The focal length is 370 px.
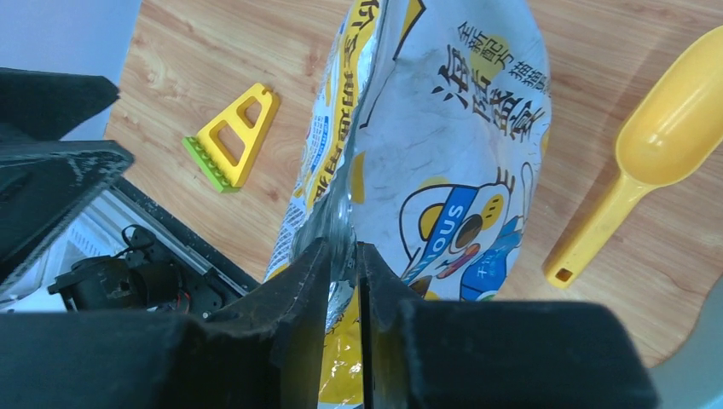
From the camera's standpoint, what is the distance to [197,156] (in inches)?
19.14

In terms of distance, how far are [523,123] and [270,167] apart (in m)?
0.333

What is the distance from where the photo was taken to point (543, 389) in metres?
0.029

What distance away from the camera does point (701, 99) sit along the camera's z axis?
0.269 meters

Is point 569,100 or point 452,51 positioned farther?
point 569,100

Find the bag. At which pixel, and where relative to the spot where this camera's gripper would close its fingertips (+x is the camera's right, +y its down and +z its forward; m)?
(443, 169), offset (0.045, -0.033, 0.016)

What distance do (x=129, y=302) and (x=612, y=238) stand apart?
1.731ft

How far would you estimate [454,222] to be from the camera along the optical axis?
0.181m

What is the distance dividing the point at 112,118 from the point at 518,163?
62.9 cm

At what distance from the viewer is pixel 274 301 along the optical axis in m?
0.083

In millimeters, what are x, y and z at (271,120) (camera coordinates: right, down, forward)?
(-109, -103, 462)

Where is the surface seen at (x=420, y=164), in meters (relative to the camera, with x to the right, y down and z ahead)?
(0.027, -0.016, 0.158)

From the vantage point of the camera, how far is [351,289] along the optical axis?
15.2 cm

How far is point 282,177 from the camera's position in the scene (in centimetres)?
46.4

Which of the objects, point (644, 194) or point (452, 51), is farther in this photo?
point (644, 194)

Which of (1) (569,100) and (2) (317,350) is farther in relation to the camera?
(1) (569,100)

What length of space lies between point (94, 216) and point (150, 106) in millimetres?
228

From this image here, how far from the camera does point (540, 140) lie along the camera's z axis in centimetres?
23.1
